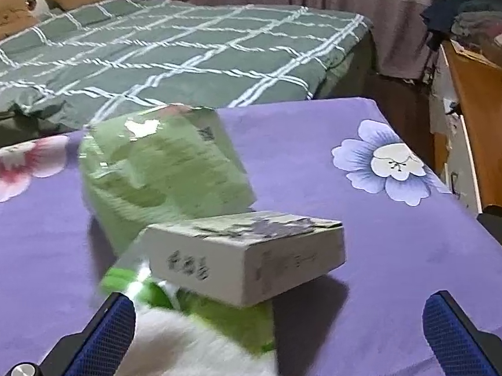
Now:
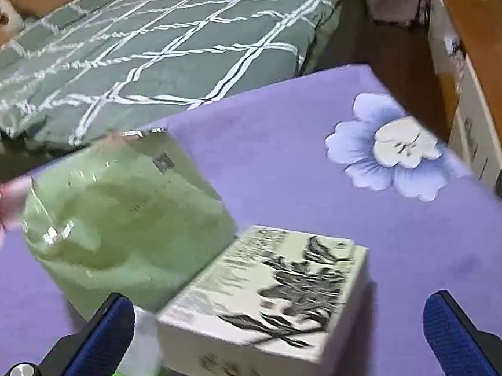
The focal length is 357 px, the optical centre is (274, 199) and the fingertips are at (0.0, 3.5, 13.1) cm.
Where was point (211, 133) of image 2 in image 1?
[237, 130]
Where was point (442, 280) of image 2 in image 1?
[419, 263]
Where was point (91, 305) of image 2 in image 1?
[125, 235]
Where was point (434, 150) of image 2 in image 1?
[421, 169]
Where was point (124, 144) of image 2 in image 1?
[176, 112]
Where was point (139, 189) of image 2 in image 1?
[183, 149]
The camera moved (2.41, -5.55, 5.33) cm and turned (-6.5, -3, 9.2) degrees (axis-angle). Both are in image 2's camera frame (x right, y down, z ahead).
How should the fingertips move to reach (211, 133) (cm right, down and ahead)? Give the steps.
In image 1: (237, 130)
Lens distortion: small
Corrected for the turn = (237, 130) rotated by (6.5, 3, -9.2) degrees = (241, 93)
Parallax in y = 93 - 133 = -40 px
Pixels from centre = 93 - 199 = -106 px
Depth = (focal length * move down - pixels from centre * move ahead) / parallax = (357 * (-5.55) - (-106) * 5.33) / (-40) = (-1981.35 - (-564.98)) / (-40) = -1416.37 / (-40) = 35.4 cm
Right of the camera ~ -6.4 cm
Down from the camera ~ -6.7 cm
Offset = (right, down, depth) - fingertips = (-6.4, -6.7, 35.4) - (0.0, 3.5, 13.1) = (-6.4, -10.2, 22.3) cm
Is that point where the fingertips would close? no
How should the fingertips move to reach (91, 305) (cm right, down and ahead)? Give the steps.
In image 1: (125, 235)
Lens distortion: too large to triangulate
Depth by eye ~ 20.4 cm
Right of the camera ~ -12.0 cm
Down from the camera ~ 6.9 cm
Offset = (right, down, depth) - fingertips = (-12.0, 6.9, 20.4) - (0.0, 3.5, 13.1) = (-12.0, 3.4, 7.3) cm
Is that point where the fingertips would close? no
